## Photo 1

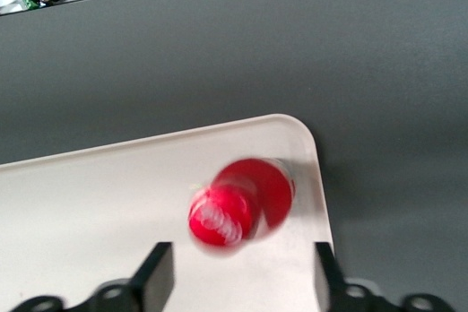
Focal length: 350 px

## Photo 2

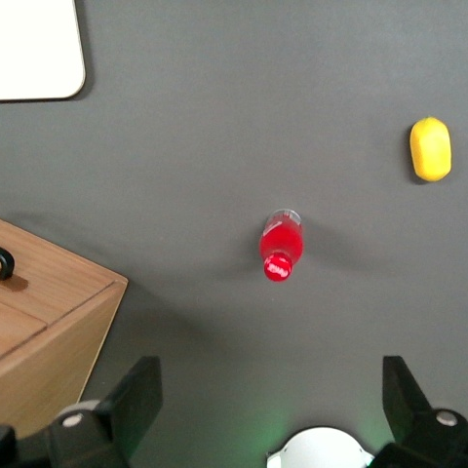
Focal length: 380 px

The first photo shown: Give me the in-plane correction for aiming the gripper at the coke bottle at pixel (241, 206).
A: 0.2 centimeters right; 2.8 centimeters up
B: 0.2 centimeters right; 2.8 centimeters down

A

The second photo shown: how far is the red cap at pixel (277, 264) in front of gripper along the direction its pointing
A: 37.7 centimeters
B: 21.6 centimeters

B

